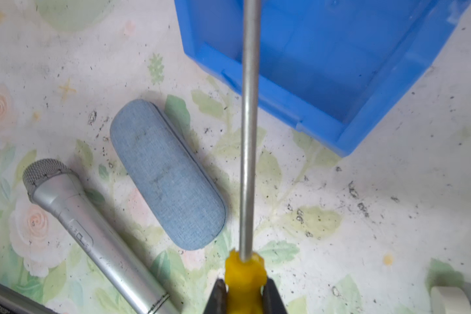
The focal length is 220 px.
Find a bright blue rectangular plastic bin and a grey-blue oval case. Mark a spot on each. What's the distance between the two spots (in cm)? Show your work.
Bright blue rectangular plastic bin: pixel (361, 18), depth ≈ 19.5 cm
Grey-blue oval case: pixel (175, 186), depth ≈ 20.9 cm
Difference across the image ≈ 21.9 cm
Depth difference = 20.9 - 19.5 = 1.4 cm
Straight-line distance = √(difference across the image² + depth difference²) = √(21.9² + 1.4²) = 21.9 cm
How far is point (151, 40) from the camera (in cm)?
25.8
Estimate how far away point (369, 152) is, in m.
0.193
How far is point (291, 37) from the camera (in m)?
0.211
